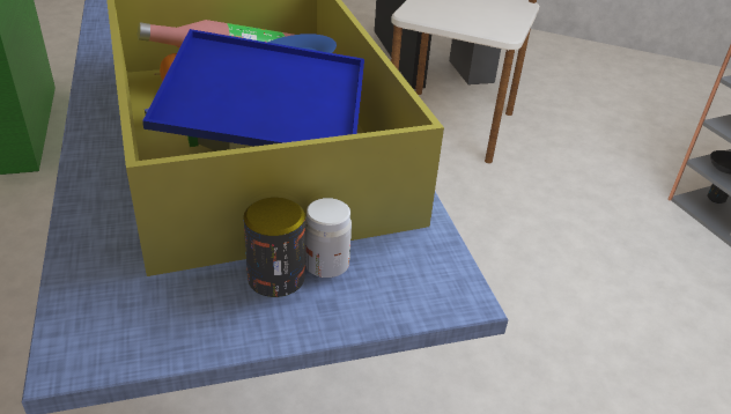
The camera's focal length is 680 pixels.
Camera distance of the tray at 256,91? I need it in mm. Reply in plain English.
The tray at 256,91 is at a depth of 999 mm.
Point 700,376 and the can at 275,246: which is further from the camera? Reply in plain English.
From the camera's viewpoint, the farther of point 700,376 and the can at 275,246 is point 700,376.
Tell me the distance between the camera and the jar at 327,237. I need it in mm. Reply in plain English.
The depth of the jar at 327,237 is 855 mm.
